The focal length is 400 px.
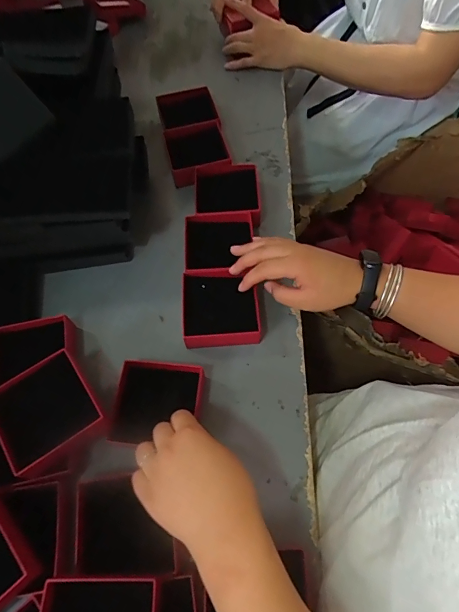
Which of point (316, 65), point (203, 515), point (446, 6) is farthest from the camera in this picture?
point (316, 65)

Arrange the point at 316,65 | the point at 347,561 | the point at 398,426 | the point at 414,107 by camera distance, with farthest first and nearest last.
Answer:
1. the point at 414,107
2. the point at 316,65
3. the point at 398,426
4. the point at 347,561

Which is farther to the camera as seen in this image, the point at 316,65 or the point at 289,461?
the point at 316,65

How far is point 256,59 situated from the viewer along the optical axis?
70.5 cm

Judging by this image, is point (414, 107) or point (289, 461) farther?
point (414, 107)

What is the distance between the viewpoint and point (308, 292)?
424 millimetres

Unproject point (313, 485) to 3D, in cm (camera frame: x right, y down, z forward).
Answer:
(8.4, 18.0, 39.9)

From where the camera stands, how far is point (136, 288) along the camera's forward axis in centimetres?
52.5

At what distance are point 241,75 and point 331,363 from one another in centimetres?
54.4

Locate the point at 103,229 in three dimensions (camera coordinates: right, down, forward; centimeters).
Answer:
(-14.9, -9.0, 47.1)

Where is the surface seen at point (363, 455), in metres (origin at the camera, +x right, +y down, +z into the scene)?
(0.132, 0.146, 0.391)

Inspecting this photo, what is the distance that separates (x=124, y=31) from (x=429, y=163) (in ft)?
2.327

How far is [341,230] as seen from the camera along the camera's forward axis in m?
0.992

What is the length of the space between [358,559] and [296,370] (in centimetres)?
19.3

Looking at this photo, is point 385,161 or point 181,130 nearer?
point 181,130

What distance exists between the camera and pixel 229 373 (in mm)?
459

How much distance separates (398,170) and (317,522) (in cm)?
80.9

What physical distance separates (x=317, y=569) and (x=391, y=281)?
292 mm

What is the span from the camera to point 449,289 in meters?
0.426

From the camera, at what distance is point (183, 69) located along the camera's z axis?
743mm

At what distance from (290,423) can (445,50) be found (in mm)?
603

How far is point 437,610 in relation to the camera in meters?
0.207

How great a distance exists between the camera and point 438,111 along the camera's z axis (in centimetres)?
87.0
